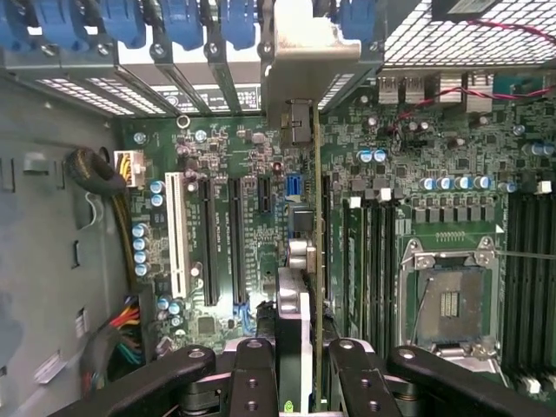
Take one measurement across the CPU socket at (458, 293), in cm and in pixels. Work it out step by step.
Real size ≈ 7.9 cm
Edges: (398, 293), (499, 293)
Apparent size = 499 − 398 = 101 px
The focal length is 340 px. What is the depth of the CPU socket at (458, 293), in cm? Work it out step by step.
Depth = focal length × real size ÷ apparent size = 340 × 7.9 ÷ 101 = 26.6 cm
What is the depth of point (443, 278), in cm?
25.3
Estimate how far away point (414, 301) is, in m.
0.26
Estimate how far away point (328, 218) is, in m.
0.24
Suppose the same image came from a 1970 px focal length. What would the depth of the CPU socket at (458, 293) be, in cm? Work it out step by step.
Depth = focal length × real size ÷ apparent size = 1970 × 7.9 ÷ 101 = 154.1 cm
